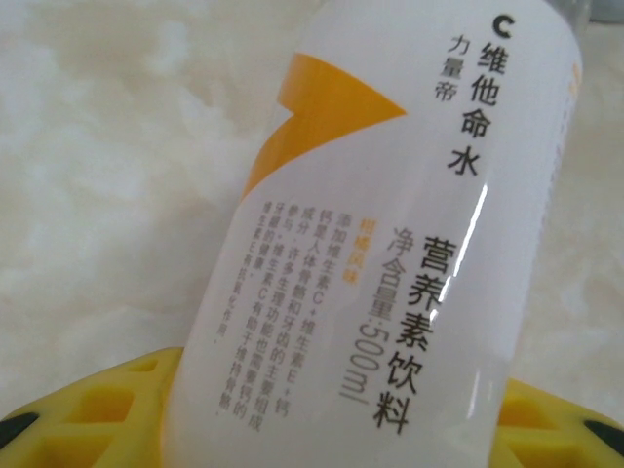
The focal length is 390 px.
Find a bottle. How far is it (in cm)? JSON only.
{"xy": [354, 335], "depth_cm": 5.4}
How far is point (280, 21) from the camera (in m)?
0.168
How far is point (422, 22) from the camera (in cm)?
6.1
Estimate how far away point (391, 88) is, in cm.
6.0
